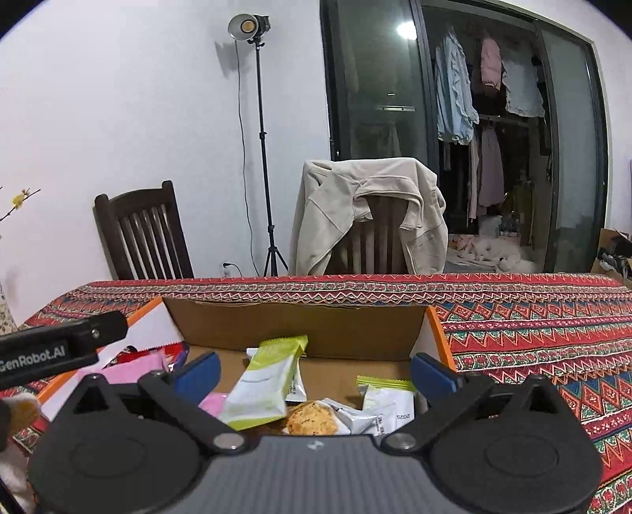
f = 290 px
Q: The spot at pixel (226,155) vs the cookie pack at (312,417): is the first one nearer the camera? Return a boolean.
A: False
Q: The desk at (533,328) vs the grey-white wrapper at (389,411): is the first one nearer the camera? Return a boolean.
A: False
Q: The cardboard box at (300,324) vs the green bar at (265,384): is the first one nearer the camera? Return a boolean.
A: False
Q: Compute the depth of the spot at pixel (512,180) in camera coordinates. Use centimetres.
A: The spot at pixel (512,180) sits about 284.8 cm away.
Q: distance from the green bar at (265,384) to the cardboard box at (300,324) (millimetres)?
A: approx 105 mm
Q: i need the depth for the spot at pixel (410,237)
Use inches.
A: The spot at pixel (410,237) sits about 39.9 in away.
